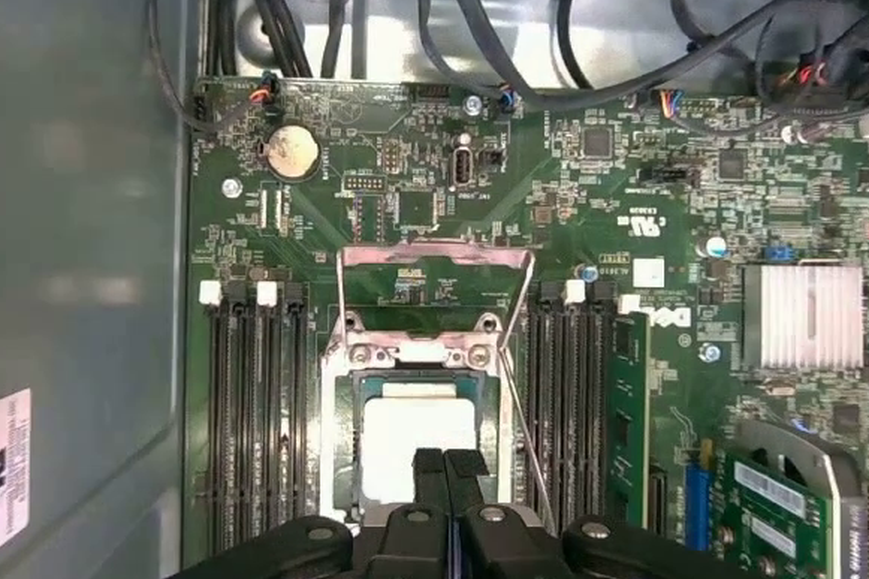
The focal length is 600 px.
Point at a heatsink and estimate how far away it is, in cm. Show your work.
Pixel: (803, 307)
Edge pixels: (745, 317), (862, 317)
Apparent span = 862 - 745 = 117 px
Real span ~ 4.7 cm
Depth = focal length * real span / apparent span = 600 * 4.7 / 117 = 24.1 cm
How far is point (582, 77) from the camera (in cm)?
24.8
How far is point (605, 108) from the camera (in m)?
0.25
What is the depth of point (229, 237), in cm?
23.4
